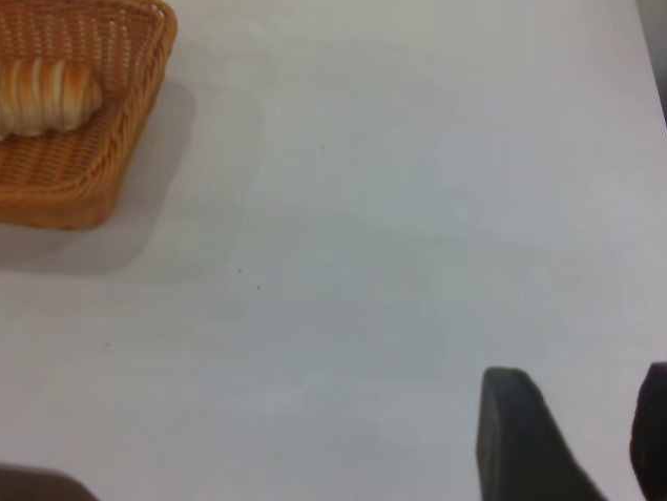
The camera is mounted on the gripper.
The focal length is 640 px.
How much further from the lens than pixel <250, 461> is pixel <533, 39> (centimeters)? Answer in a sentence.
=> Pixel <533, 39> sits deeper in the scene than pixel <250, 461>, by 23.0 centimetres.
Estimate the camera's range to pixel <163, 24>. Answer in centimeters. Tell me briefly.
=> The camera sees pixel <163, 24> at a depth of 48.9 centimetres.
Give an estimate of the distance between pixel <601, 148> and the bread @ <44, 96>. Answer in centimeters. Answer in a sentence.
=> The bread @ <44, 96> lies at a distance from pixel <601, 148> of about 46.1 centimetres.
Is pixel <517, 357> farther from the camera than pixel <601, 148>? Reply YES or NO.
=> NO
In this picture, how far from the camera is the bread @ <44, 96> (centimeters)? Answer in a sentence.
=> The photo places the bread @ <44, 96> at a depth of 49.0 centimetres.
Camera distance of pixel <87, 394> (centimeters)? Tell me briefly.
=> Looking through the camera, pixel <87, 394> is about 41.8 centimetres away.
